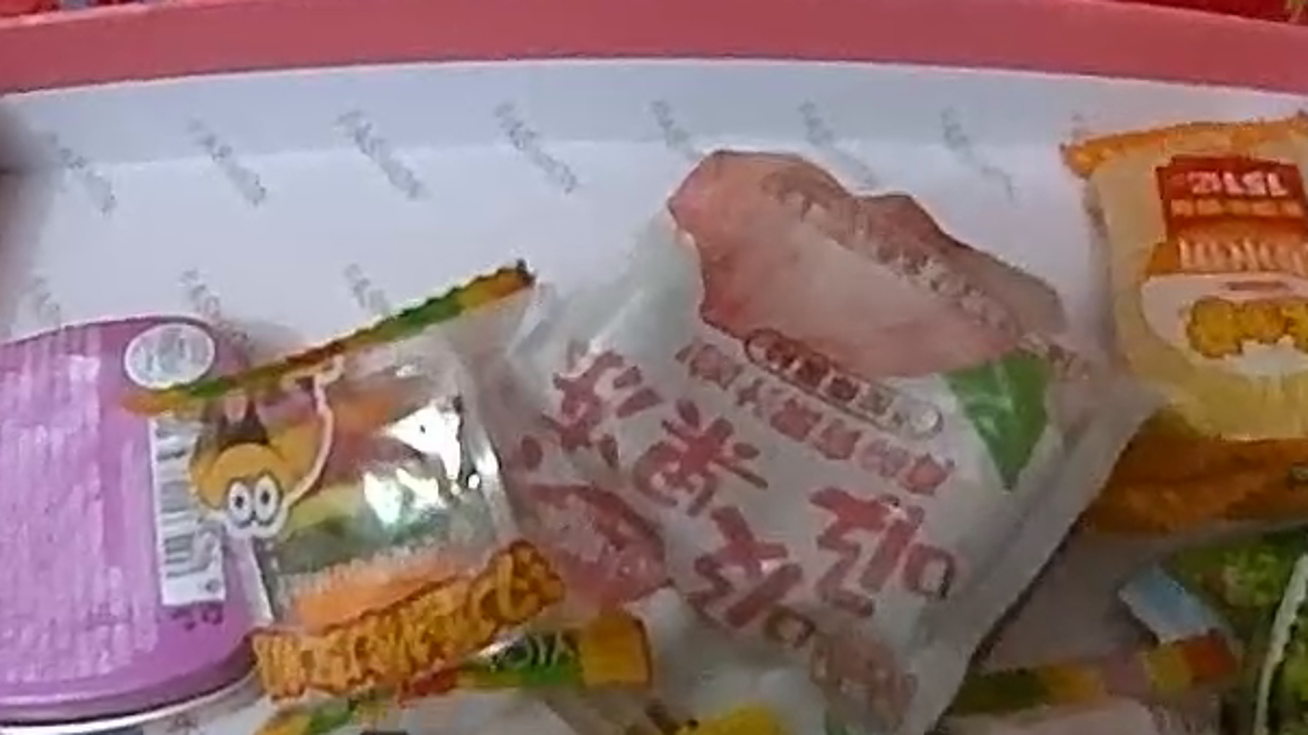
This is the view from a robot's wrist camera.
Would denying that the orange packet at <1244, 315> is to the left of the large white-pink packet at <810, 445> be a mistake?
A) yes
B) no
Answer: B) no
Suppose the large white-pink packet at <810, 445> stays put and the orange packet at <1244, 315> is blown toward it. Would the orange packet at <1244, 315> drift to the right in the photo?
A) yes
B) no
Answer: B) no
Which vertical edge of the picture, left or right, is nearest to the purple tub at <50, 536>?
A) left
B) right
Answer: A) left
